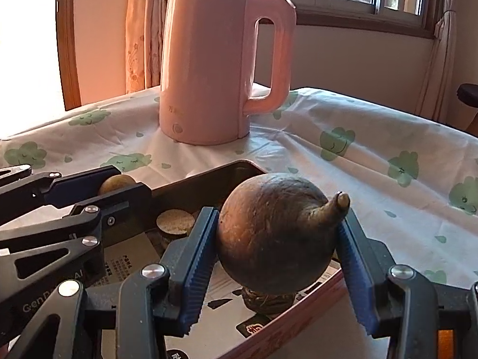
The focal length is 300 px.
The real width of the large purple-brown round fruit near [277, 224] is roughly 4.3cm.
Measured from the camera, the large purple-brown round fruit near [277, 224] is 9.4cm away.
